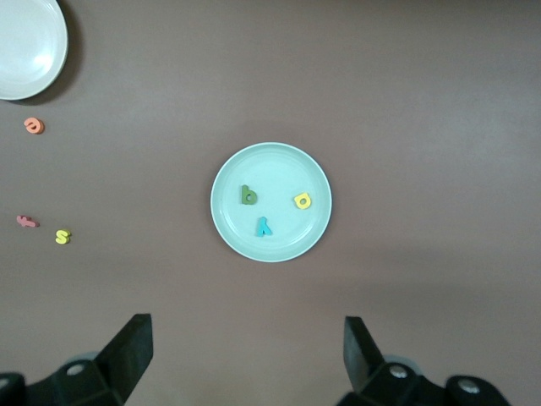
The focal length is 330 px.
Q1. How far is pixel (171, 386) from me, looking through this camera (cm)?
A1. roughly 60.9 cm

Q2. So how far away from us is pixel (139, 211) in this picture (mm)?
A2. roughly 567 mm

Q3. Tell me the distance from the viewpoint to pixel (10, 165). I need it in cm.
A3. roughly 55.9 cm

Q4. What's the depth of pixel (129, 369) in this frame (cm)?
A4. roughly 12.6 cm

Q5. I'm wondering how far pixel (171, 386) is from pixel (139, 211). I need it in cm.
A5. roughly 33.3 cm

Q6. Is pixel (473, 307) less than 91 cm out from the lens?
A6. yes

